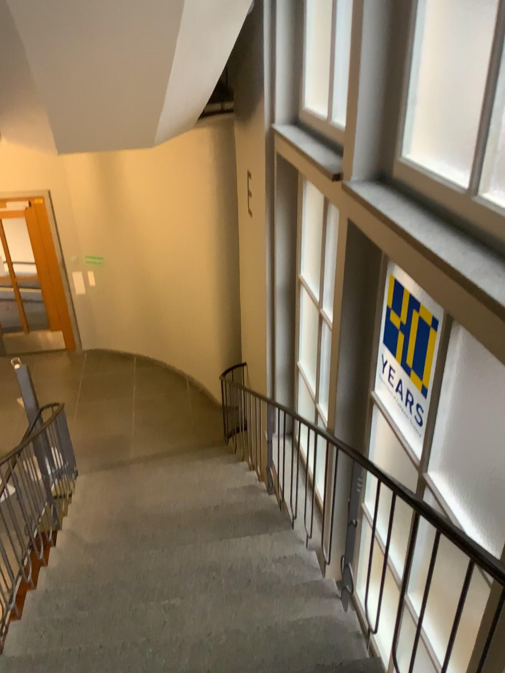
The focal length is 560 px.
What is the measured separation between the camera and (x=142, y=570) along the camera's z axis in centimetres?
312

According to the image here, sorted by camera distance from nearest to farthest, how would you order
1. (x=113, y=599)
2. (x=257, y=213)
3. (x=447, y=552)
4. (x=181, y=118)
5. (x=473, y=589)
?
(x=473, y=589)
(x=447, y=552)
(x=113, y=599)
(x=181, y=118)
(x=257, y=213)

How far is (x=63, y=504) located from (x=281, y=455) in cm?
174

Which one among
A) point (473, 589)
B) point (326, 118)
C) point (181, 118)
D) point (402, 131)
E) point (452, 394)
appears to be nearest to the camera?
point (473, 589)

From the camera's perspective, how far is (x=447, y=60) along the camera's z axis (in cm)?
228

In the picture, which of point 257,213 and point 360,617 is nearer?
point 360,617

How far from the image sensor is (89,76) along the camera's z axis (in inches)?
125

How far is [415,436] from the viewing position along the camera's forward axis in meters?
2.53

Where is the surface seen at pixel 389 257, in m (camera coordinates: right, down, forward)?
(0.57, -0.30, 2.31)

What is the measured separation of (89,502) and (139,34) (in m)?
3.38

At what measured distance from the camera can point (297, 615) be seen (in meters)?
2.61

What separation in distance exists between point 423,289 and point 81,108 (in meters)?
2.70

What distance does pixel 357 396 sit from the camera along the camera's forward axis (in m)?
3.19

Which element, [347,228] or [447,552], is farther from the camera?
[347,228]

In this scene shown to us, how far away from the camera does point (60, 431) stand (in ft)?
16.1

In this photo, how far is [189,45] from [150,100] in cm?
62

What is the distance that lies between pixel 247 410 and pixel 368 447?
1.75 m

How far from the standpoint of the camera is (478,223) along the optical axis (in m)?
1.87

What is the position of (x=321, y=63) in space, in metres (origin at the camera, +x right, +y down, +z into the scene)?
(0.43, -1.64, 3.43)

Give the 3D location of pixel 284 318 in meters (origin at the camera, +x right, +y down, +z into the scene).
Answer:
(0.29, -0.10, 4.86)

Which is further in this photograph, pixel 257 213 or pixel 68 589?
pixel 257 213

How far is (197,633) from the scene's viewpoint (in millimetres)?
2455

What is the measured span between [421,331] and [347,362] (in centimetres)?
75
